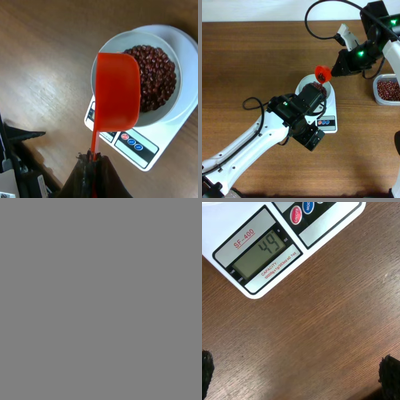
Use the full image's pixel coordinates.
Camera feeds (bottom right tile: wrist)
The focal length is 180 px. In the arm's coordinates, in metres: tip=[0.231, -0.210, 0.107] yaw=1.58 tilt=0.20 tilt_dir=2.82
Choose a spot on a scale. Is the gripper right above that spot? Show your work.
Scale: at (263, 251)
Spot straight below the gripper: (292, 303)
Gap right in the image ≈ -0.028 m
Gap up in the image ≈ 0.058 m
Image right, in the arm's axes = (cos(yaw), sin(yaw)) = (cos(1.58), sin(1.58)) = (-0.009, 1.000)
Image up, in the arm's axes = (-sin(yaw), cos(yaw)) = (-1.000, -0.009)
Move = gap right × image right + gap up × image up = -0.028 × (-0.009, 1.000) + 0.058 × (-1.000, -0.009) = (-0.058, -0.029) m
Target = tip + move = (0.231, -0.210) + (-0.058, -0.029) = (0.173, -0.239) m
Distance to move = √((-0.058)² + (-0.029)²) = 0.065 m
Lined up (within 0.02 m)? 0.065 ≥ 0.02, so no
